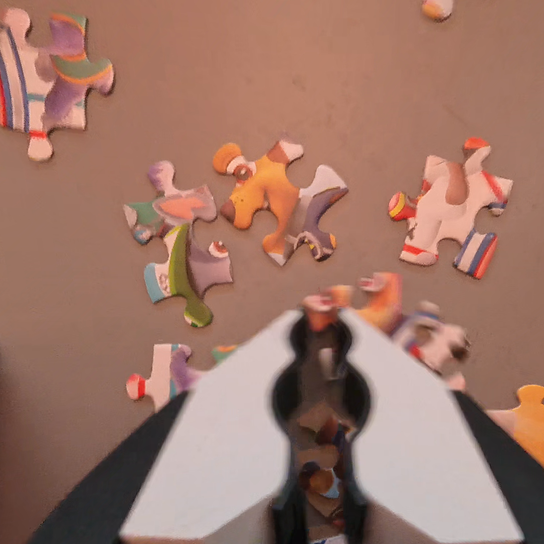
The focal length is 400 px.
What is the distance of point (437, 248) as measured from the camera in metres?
0.15

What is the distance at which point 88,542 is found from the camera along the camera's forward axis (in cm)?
6.0

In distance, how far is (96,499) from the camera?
0.221ft

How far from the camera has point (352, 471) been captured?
6.7 cm

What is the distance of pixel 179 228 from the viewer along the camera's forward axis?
0.553 ft

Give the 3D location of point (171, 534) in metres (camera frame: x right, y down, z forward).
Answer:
(-0.016, 0.042, 0.059)

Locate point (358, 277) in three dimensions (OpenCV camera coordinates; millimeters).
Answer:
(35, 4, 158)

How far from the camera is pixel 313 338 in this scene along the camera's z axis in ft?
0.51

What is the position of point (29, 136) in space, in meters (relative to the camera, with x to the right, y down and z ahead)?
(-0.089, -0.047, 0.180)

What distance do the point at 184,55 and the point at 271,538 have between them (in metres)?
0.17

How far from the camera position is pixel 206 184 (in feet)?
0.55

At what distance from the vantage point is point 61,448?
0.549 feet

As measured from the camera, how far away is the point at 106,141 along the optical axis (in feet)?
0.58
